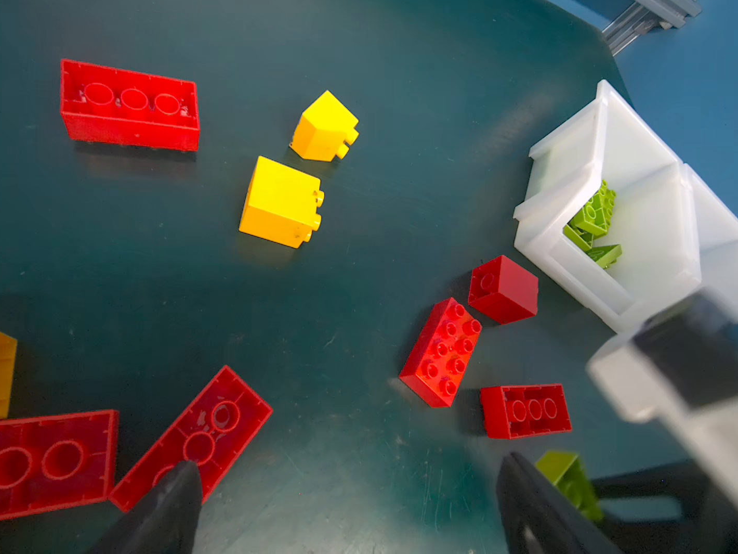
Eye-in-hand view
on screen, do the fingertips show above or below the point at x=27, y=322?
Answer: Below
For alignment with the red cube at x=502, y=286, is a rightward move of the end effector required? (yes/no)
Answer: Yes
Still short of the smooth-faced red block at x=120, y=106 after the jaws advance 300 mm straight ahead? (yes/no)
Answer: No
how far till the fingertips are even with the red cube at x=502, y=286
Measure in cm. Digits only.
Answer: 15.7
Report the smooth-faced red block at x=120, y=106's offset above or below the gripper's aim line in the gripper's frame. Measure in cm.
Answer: 7.6 up
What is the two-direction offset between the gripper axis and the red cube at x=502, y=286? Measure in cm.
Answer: 11.7 right; 3.6 down
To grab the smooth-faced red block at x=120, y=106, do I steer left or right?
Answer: left
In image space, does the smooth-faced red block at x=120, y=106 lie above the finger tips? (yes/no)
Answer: Yes
